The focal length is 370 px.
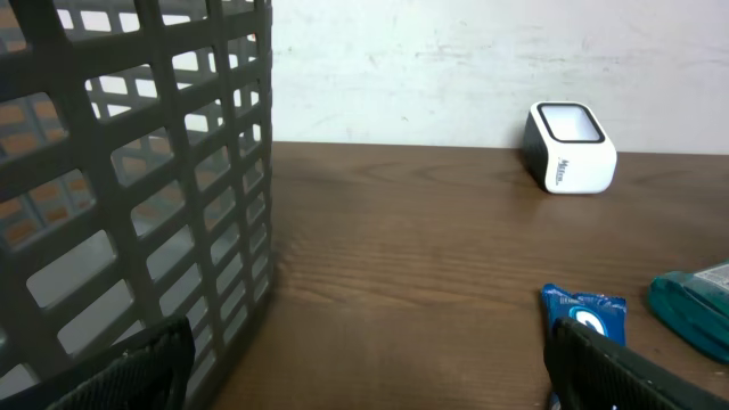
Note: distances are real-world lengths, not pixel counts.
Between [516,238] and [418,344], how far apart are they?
0.600ft

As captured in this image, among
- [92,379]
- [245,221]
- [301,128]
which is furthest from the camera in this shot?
[301,128]

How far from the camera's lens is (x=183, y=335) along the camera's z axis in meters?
0.098

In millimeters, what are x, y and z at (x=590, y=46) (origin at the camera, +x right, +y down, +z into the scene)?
(318, -226, 520)

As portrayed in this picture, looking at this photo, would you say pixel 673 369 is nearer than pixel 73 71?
No

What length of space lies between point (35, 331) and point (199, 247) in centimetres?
7.4

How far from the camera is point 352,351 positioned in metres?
0.280

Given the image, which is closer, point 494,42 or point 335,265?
point 335,265

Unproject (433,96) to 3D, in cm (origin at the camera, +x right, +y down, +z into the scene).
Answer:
(10.3, -16.9, 57.3)

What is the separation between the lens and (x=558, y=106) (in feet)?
1.693

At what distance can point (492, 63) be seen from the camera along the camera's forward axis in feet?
1.774

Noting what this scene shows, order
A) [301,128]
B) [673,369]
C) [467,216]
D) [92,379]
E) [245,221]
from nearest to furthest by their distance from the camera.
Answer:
[92,379], [245,221], [673,369], [467,216], [301,128]

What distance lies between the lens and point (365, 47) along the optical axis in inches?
21.27

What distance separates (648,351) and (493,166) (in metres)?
0.318

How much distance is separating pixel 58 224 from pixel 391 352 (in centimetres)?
23.0

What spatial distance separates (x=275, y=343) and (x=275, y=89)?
422mm

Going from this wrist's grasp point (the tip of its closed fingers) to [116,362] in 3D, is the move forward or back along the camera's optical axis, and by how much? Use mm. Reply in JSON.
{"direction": "back", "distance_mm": 24}

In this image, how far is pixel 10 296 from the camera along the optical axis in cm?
9.7

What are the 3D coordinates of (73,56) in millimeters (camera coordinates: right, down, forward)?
(-80, -41, 99)

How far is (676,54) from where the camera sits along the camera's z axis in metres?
0.518

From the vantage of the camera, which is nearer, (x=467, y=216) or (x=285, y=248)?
(x=285, y=248)

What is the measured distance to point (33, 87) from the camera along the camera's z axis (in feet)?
0.301

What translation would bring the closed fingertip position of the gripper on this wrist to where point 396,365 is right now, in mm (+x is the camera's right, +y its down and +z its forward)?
(23, 83, 175)

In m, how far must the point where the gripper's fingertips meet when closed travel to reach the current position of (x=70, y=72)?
0.106

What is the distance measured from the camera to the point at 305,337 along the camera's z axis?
28.9 centimetres

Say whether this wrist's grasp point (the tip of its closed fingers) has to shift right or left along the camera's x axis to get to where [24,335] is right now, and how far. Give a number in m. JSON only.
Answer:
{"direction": "left", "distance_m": 0.095}
